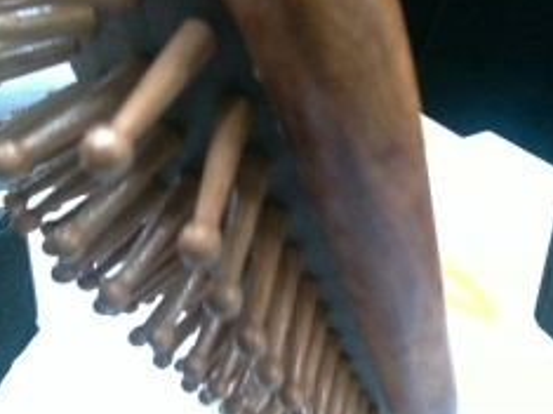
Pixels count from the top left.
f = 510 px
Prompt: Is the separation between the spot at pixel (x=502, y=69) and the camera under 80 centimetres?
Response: no

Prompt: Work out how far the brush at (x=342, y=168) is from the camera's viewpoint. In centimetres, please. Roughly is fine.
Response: approx. 4 centimetres

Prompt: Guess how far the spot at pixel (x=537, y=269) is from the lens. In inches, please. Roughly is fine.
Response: approx. 14 inches

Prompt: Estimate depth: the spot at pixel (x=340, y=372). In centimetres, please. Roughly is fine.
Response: approx. 8 centimetres

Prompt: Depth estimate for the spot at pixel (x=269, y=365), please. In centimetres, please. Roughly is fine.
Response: approx. 5 centimetres

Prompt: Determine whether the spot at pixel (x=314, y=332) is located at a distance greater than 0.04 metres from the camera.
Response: yes

